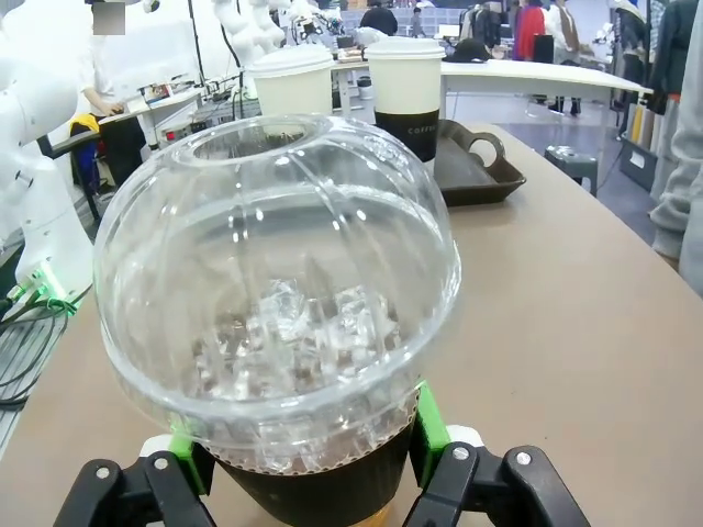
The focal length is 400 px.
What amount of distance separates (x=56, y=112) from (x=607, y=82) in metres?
2.112

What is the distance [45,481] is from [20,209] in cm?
51.2

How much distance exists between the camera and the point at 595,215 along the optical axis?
15.46 inches

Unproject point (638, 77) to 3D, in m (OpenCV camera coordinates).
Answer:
(2.796, -1.903, 2.814)

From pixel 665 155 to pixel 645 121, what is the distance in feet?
1.875

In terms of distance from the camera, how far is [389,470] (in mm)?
104

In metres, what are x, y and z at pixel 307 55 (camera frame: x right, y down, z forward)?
(-0.045, -0.216, 0.354)

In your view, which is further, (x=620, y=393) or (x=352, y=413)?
(x=620, y=393)

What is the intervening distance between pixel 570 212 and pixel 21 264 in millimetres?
873

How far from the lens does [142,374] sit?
6.8 centimetres

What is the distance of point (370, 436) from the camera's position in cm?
8.5

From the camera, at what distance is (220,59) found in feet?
7.085

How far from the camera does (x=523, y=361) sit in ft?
0.799

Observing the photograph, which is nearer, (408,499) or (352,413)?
(352,413)

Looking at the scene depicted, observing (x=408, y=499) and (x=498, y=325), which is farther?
(x=498, y=325)

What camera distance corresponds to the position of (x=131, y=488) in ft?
0.257

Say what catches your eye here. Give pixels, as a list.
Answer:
- dome (274, 295)

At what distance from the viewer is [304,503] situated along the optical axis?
9.7 cm
